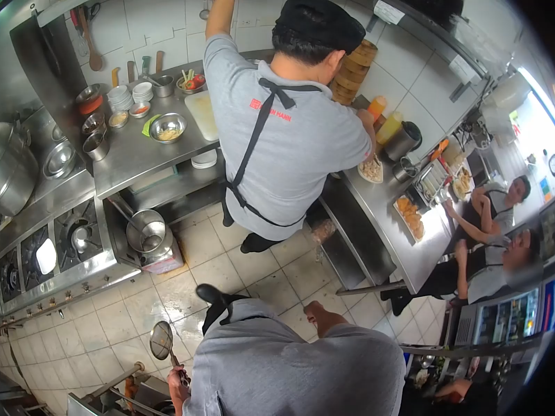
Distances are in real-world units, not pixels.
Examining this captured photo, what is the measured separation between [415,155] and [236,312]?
1.174m

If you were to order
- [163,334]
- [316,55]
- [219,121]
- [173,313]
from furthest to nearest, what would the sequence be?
1. [173,313]
2. [163,334]
3. [219,121]
4. [316,55]

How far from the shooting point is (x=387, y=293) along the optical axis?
64.12 inches

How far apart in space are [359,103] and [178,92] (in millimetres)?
1105

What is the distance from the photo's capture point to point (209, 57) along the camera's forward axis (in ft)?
1.443

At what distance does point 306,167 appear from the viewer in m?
0.501

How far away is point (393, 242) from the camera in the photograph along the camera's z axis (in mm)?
870

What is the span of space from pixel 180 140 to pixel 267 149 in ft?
1.928

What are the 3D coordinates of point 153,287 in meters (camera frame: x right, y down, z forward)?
(-0.889, 0.594, 1.291)

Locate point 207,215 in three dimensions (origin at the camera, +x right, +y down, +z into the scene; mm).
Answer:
(-532, 61, 1576)

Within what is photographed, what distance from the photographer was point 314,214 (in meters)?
1.524

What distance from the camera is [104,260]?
2.168 ft

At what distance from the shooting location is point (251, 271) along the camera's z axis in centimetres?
151.4

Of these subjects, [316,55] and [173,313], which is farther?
[173,313]

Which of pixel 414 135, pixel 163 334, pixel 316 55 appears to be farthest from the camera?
pixel 414 135

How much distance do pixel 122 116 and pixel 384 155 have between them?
4.669ft

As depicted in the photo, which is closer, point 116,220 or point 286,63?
point 286,63

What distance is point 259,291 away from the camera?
148.0 centimetres

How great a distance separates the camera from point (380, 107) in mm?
1005

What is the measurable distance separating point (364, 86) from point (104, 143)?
4.648 feet

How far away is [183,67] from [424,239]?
5.258 ft

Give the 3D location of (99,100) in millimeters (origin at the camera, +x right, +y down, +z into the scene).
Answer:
(-874, -557, 690)
